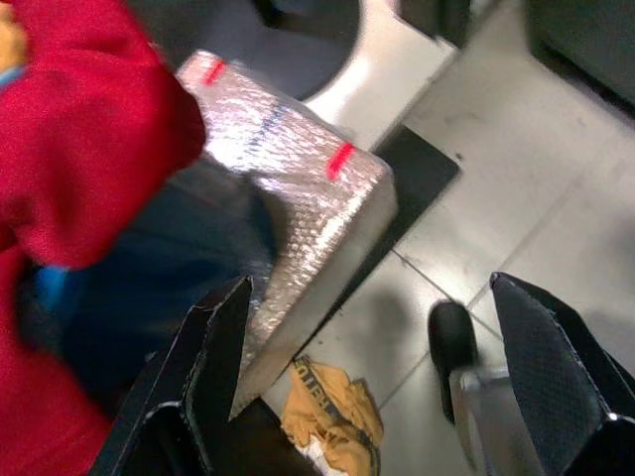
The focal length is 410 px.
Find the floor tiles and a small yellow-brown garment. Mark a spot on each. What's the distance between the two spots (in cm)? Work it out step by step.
Floor tiles: pixel (477, 198), depth ≈ 66.6 cm
Small yellow-brown garment: pixel (332, 416), depth ≈ 67.1 cm
Difference in the image plane ≈ 43.4 cm
Depth difference = 67.1 − 66.6 = 0.5 cm
Distance = √(difference in the image plane² + depth difference²) = √(43.4² + 0.5²) = 43.4 cm
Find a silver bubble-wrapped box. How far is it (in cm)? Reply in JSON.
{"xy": [287, 170], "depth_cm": 48.2}
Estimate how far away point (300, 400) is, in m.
0.692
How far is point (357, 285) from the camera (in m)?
0.694
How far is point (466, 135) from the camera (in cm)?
68.0
